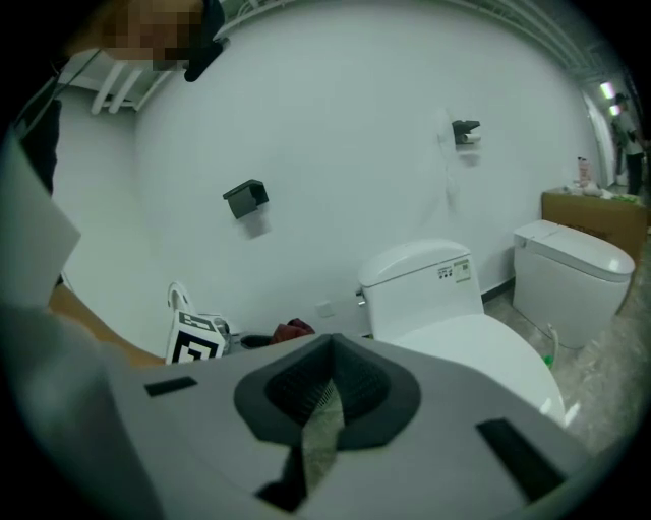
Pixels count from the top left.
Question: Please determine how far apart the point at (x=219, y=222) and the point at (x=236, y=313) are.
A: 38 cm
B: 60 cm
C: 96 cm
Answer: B: 60 cm

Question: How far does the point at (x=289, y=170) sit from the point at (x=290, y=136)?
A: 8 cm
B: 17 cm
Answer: B: 17 cm

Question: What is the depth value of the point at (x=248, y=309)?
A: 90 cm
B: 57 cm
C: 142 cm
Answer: A: 90 cm

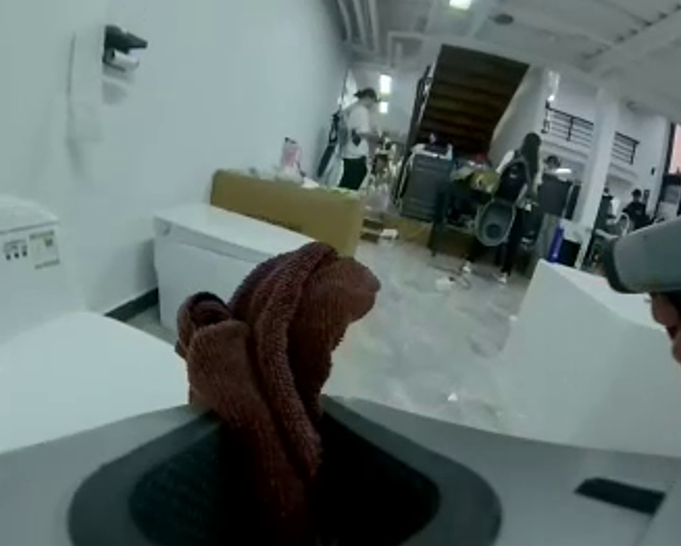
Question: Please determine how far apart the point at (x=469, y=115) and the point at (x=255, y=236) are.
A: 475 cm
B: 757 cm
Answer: A: 475 cm

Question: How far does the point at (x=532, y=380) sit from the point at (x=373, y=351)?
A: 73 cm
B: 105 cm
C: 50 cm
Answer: A: 73 cm

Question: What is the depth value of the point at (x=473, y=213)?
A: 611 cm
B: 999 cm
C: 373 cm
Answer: C: 373 cm

